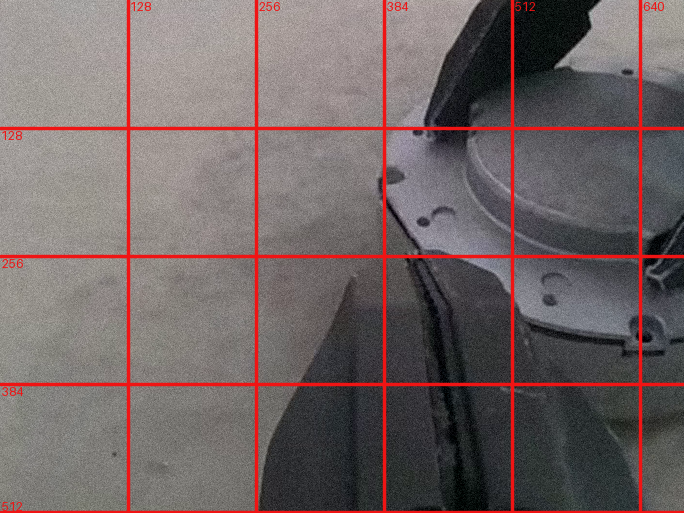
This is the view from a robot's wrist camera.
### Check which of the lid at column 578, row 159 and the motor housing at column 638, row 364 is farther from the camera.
The lid.

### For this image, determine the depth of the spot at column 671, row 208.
About 14 cm.

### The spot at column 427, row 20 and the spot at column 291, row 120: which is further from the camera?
The spot at column 427, row 20.

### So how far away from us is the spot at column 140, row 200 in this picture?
About 21 cm.

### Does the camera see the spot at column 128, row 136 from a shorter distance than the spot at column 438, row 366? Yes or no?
No.

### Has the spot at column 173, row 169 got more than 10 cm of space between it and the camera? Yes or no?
Yes.

